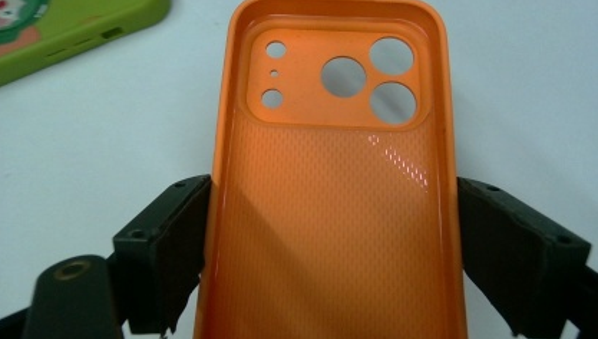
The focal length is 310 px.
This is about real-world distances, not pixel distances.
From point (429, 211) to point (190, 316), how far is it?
0.098 metres

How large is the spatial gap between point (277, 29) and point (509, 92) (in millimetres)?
126

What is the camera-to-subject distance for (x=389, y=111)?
153mm

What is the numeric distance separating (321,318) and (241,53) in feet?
0.263

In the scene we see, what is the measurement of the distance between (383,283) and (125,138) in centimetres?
13.8

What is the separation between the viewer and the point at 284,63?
9.9 cm

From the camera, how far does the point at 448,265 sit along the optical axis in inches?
3.22

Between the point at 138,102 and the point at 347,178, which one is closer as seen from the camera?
the point at 347,178

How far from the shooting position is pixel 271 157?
0.091 meters

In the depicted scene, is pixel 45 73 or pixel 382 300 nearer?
pixel 382 300

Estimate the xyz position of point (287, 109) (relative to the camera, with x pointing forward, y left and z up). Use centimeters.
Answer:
(9.5, 0.3, 1.8)

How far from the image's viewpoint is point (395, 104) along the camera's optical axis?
15.4cm

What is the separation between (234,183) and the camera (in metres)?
0.089

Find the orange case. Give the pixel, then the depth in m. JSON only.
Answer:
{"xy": [333, 213], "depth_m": 0.087}

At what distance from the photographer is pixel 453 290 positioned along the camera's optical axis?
0.079 meters

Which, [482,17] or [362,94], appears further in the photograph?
[482,17]

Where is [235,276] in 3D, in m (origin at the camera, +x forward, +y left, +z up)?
(0.083, 0.017, -0.029)

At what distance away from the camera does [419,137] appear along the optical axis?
0.303 feet
